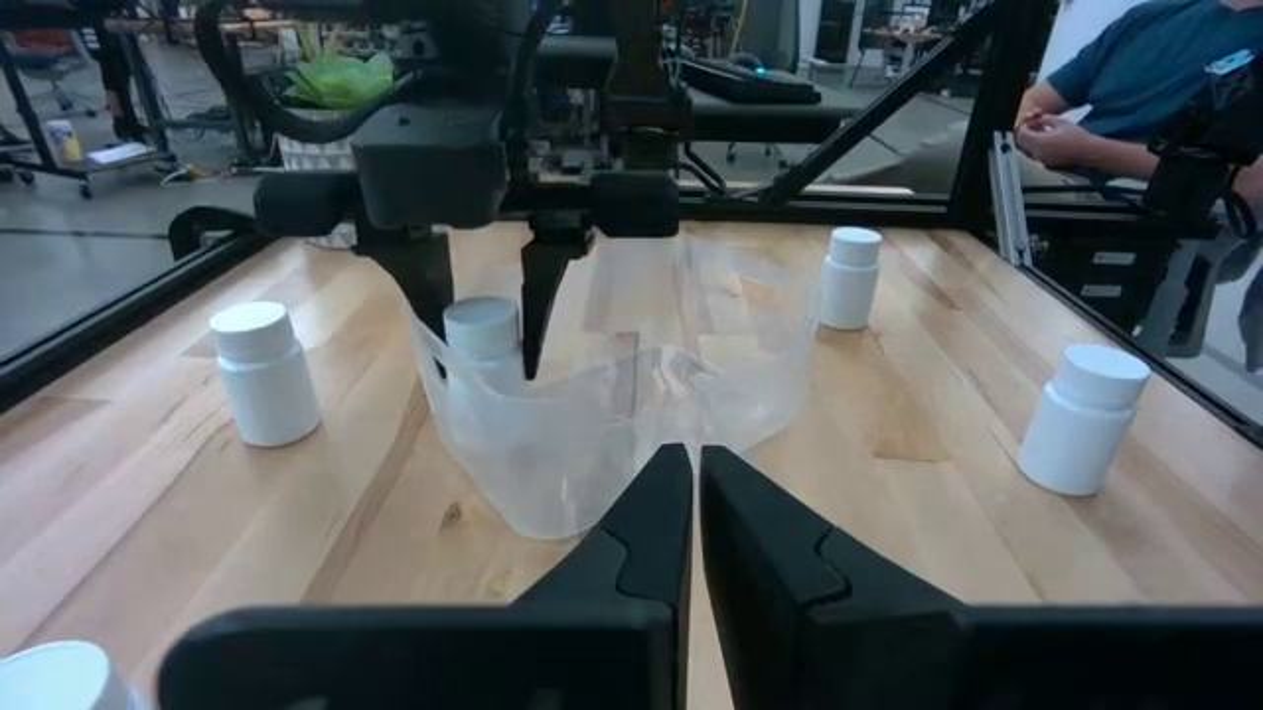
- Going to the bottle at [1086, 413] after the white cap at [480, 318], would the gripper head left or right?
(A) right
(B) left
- A
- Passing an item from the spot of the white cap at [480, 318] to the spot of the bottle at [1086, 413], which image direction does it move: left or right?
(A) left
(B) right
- B
